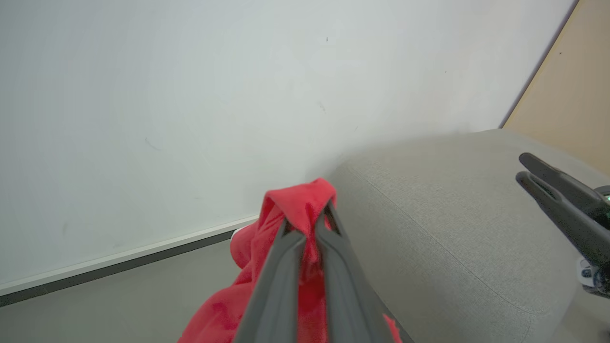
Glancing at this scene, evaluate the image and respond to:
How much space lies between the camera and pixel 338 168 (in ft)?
2.233

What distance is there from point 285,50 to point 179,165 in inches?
14.36

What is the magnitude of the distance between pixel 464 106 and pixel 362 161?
788mm

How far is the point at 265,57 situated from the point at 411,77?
1.721 feet

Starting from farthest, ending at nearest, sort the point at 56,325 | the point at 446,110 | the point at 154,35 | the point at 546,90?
1. the point at 546,90
2. the point at 446,110
3. the point at 56,325
4. the point at 154,35

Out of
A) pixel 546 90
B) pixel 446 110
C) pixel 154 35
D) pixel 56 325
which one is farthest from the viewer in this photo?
pixel 546 90

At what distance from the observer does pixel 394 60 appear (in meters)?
0.723

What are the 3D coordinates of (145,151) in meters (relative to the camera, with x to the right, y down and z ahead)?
(-0.344, -0.044, 0.501)

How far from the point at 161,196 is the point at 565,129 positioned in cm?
184.7

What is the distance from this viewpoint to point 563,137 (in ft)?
3.839

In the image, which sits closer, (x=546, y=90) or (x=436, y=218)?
(x=436, y=218)

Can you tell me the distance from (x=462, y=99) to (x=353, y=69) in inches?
27.27

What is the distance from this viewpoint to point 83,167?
0.456 metres

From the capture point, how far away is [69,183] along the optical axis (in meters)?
0.456

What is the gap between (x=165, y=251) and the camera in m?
0.666

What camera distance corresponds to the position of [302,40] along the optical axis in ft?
1.803

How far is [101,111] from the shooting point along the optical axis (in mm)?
426

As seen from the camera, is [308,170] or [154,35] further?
[308,170]

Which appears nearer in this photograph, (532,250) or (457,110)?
(532,250)

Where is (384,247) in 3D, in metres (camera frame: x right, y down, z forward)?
(0.182, 0.175, 0.530)

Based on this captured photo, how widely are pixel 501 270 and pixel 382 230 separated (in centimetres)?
22.3

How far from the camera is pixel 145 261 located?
25.35 inches

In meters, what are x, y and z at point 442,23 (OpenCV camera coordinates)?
(0.434, -0.470, 0.742)
